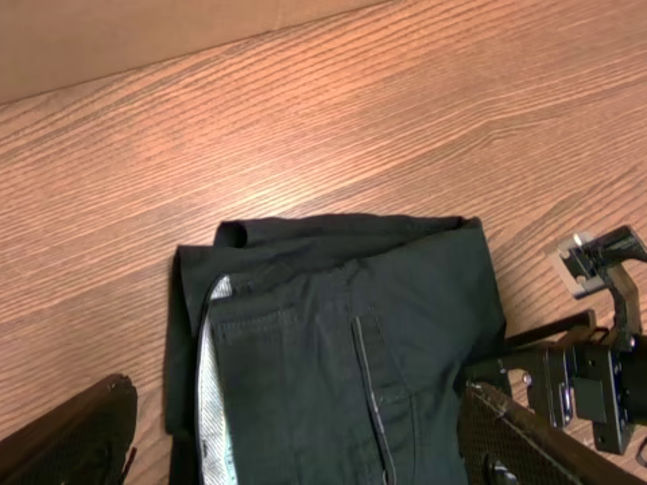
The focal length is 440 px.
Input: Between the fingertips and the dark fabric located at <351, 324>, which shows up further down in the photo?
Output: the fingertips
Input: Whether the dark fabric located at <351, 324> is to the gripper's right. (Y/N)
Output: Y
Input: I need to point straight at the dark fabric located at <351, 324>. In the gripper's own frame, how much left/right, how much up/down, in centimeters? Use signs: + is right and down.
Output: 4.0, 14.1
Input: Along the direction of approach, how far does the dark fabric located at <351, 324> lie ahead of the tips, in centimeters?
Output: 21.8
